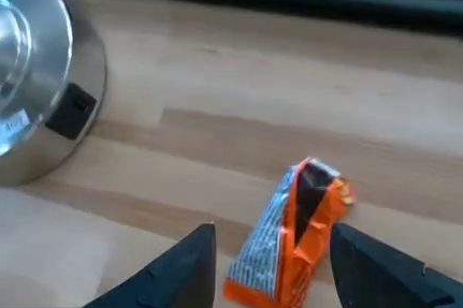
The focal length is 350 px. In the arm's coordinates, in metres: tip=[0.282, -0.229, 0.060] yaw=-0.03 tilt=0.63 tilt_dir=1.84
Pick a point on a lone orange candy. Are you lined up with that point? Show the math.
Lone orange candy: pixel (287, 243)
Where the gripper would land if lowered vertically: (293, 245)
Offset right in the picture ≈ -0.002 m
Offset up in the picture ≈ 0.002 m
Picture right, in the arm's axes = (cos(yaw), sin(yaw)) = (cos(-0.03), sin(-0.03)) = (1.000, -0.030)
Picture up, in the arm's axes = (-sin(yaw), cos(yaw)) = (0.030, 1.000)
Move = offset right · picture right + offset up · picture up = -0.002 · (1.000, -0.030) + 0.002 · (0.030, 1.000) = (-0.002, 0.002) m
Goal = tip + move = (0.282, -0.229) + (-0.002, 0.002) = (0.280, -0.227) m
Length of the move = √((-0.002)² + 0.002²) = 0.003 m
Lined up (within 0.02 m)? 0.003 < 0.02, so yes
